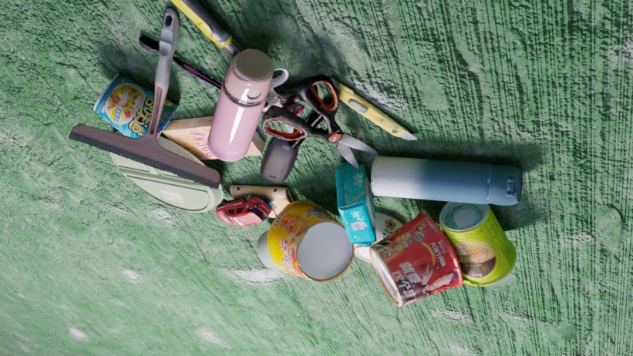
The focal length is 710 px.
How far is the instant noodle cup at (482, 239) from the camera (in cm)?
114.6
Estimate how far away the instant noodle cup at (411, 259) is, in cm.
116.4
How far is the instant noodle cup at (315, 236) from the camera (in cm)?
123.6
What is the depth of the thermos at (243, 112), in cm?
100.5
